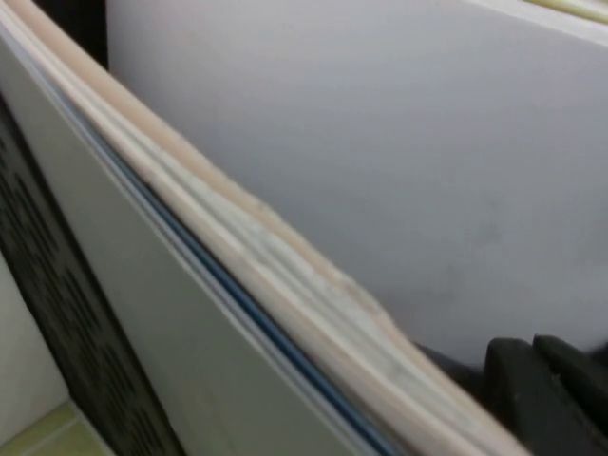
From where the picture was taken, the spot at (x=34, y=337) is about 352 mm away.
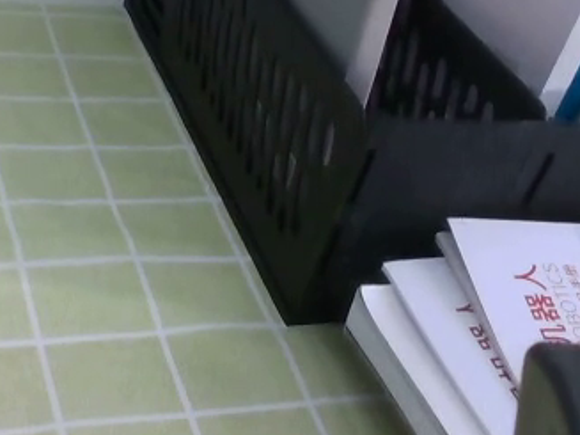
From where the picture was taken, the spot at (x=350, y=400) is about 431 mm away.
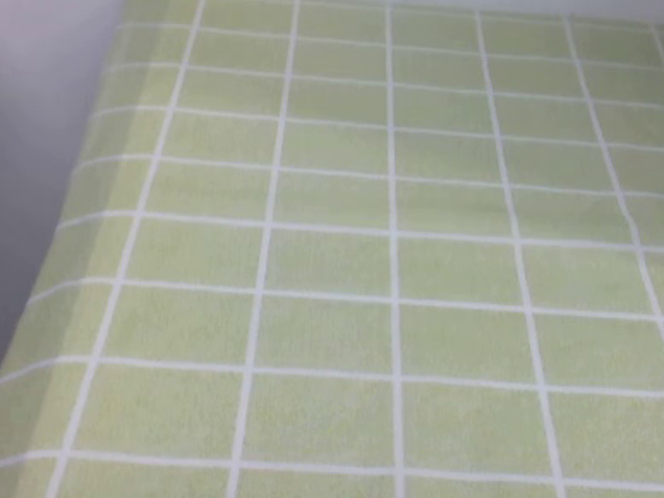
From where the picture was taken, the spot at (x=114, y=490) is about 298 mm away.
